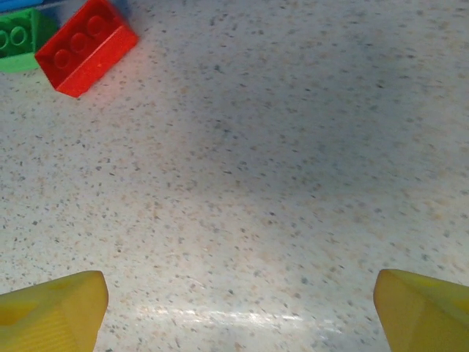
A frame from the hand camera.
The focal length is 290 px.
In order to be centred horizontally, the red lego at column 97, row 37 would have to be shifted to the right.
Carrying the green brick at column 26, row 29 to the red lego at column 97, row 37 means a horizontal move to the right in the frame.
